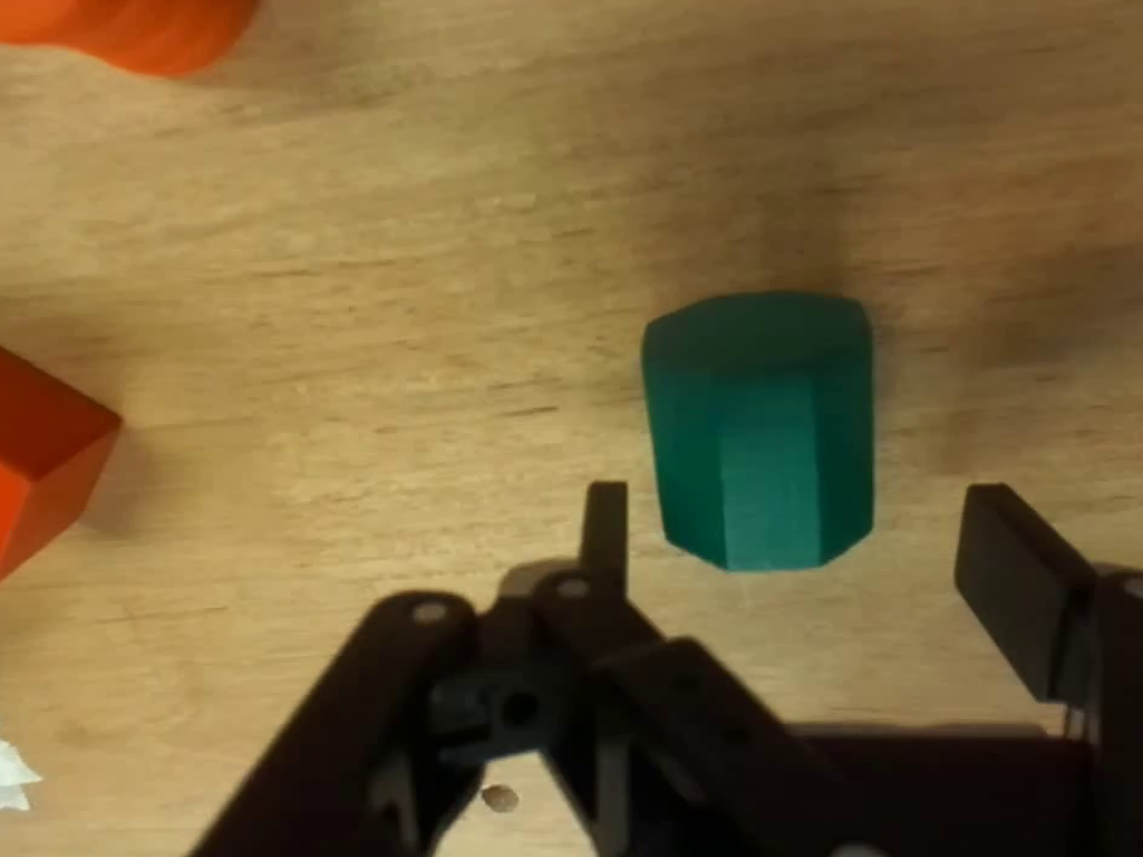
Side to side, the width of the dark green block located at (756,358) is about 36mm.
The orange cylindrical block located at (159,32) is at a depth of 135mm.
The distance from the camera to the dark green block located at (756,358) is 138mm.
